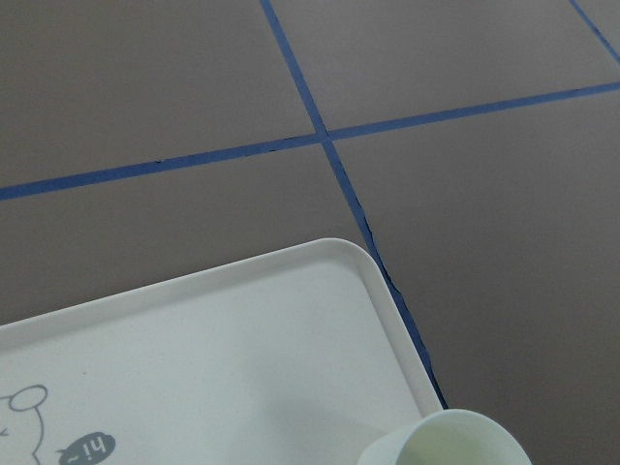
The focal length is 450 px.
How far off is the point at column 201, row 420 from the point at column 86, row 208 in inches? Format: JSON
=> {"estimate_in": 6.3}
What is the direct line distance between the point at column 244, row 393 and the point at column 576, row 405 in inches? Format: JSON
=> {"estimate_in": 9.4}
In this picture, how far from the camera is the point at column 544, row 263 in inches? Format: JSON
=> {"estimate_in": 14.6}
